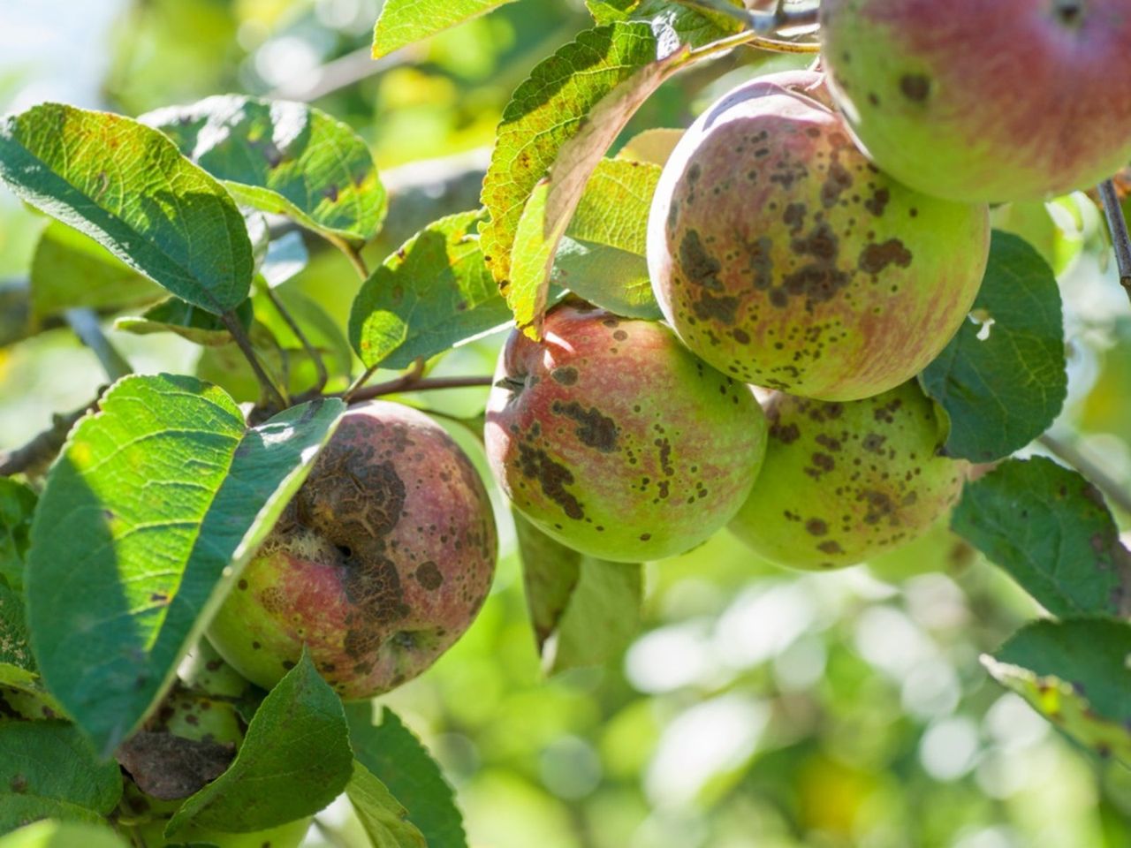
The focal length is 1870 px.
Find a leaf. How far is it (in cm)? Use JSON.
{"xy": [152, 537], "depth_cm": 32.4}
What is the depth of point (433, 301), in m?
0.41
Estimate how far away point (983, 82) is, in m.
0.30
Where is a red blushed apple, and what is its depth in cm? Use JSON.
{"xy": [367, 560], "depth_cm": 38.4}
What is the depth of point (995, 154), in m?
0.31
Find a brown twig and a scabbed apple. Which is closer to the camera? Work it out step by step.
Brown twig: pixel (254, 359), depth ~ 40.3 cm
Scabbed apple: pixel (804, 247), depth ~ 34.0 cm
Comparison: 34.0 < 40.3
Closer to the camera: scabbed apple
